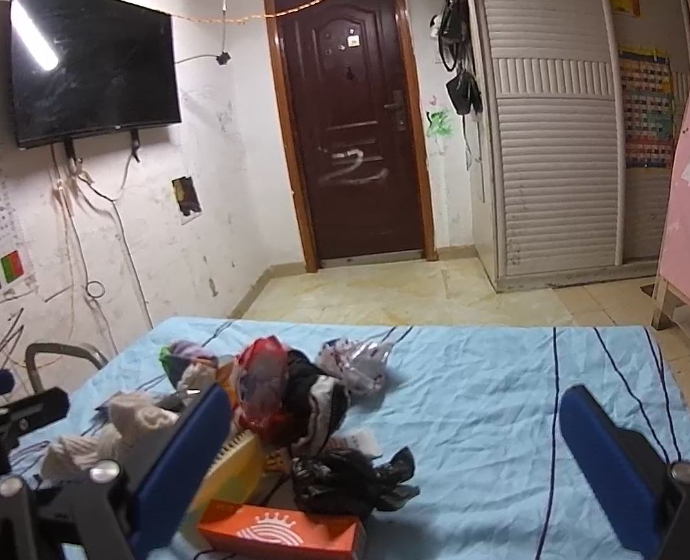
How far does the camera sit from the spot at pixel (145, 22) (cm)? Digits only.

126.5

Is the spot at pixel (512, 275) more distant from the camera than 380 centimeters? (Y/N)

N.

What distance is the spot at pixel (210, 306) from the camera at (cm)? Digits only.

197.9

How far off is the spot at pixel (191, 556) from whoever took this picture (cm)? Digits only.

17.8

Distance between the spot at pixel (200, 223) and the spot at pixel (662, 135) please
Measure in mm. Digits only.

2549

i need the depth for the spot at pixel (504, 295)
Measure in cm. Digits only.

197.4

